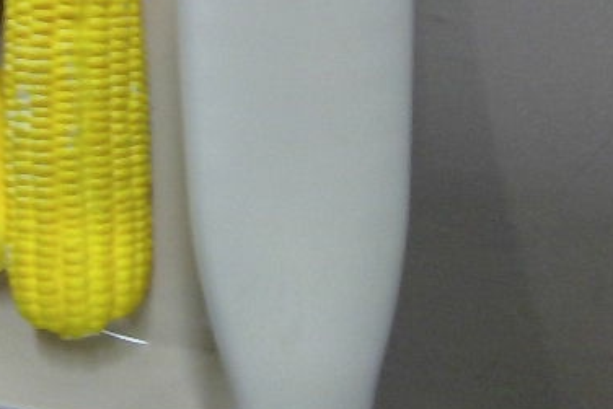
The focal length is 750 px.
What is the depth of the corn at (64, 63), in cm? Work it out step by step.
Real size: about 4.8 cm
Opposite edges: (4, 64), (145, 62)
Size in the image = sqrt((145 - 4)^2 + (64 - 62)^2) = 141 px
Depth = focal length * real size / size in the image = 750 * 4.8 / 141 = 25.5 cm
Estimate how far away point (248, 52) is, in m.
0.13
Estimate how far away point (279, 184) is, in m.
0.13
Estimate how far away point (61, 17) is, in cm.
25.3
